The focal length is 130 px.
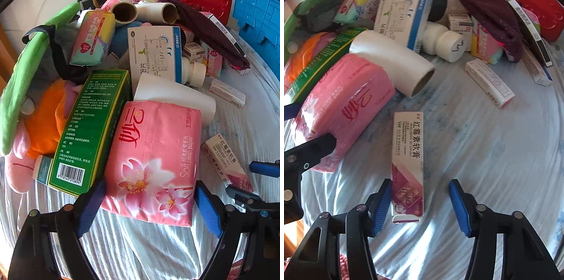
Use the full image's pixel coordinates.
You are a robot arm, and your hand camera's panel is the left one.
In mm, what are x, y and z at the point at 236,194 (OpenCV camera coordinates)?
(101, 56, 102)

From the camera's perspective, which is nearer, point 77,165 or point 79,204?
point 79,204

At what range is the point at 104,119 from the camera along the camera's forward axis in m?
0.119

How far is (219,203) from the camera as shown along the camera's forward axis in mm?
71

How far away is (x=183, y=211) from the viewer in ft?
0.307

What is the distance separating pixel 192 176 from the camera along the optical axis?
0.101 metres

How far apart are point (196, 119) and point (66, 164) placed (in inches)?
5.05

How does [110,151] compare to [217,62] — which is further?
[217,62]

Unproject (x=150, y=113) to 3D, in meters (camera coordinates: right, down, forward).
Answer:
(0.009, -0.025, 0.121)

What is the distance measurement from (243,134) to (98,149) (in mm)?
196

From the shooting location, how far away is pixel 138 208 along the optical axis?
99mm

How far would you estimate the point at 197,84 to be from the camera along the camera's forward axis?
0.580 feet

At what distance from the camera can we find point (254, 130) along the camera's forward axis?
0.512ft

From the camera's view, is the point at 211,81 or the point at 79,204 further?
the point at 211,81

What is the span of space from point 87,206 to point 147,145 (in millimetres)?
68

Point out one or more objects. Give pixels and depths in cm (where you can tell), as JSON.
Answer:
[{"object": "pink tissue pack", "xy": [155, 159], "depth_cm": 10.8}, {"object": "box", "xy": [226, 162]}, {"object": "blue crate", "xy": [277, 43]}]

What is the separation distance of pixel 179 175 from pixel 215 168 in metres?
0.066

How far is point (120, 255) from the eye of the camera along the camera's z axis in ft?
0.329
